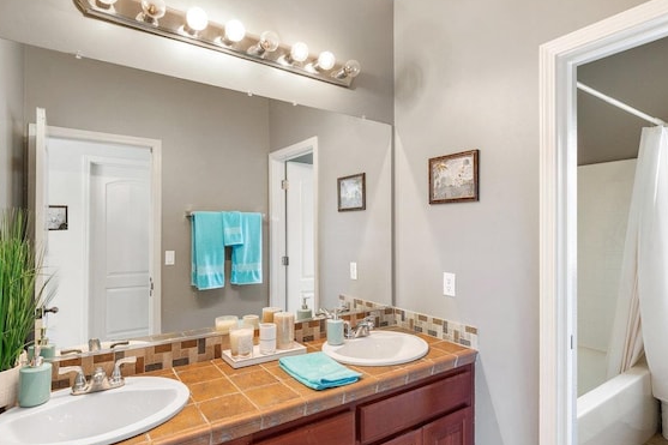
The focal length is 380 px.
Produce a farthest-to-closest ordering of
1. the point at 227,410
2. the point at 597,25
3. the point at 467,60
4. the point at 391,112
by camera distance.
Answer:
the point at 391,112 → the point at 467,60 → the point at 597,25 → the point at 227,410

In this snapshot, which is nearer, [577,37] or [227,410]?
[227,410]

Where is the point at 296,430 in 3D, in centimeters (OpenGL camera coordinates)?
(-12, -66, -119)

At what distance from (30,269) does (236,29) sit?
45.6 inches

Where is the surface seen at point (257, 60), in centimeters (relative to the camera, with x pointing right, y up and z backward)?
(-35, 73, -172)

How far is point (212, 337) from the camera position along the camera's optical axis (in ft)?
5.11

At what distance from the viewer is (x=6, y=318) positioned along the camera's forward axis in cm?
108

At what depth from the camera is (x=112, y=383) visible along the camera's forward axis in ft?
4.04

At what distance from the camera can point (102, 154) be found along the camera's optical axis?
4.65 ft

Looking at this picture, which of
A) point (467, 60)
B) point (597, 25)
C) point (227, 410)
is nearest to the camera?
point (227, 410)

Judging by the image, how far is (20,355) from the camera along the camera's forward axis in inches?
46.4

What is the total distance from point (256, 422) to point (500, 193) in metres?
1.30

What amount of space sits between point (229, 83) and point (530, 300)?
1.55 m

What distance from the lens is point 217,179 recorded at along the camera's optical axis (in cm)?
168

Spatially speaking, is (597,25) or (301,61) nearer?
(597,25)

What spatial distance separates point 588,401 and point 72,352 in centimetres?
240

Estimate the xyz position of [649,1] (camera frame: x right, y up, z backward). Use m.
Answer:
(1.01, 0.70, -1.21)

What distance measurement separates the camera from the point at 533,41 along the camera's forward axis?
154 centimetres

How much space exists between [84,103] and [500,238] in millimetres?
1717

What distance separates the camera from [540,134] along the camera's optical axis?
149 centimetres

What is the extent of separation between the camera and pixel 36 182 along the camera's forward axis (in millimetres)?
1298

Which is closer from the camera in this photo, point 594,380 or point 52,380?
point 52,380

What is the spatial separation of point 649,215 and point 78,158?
3104 mm
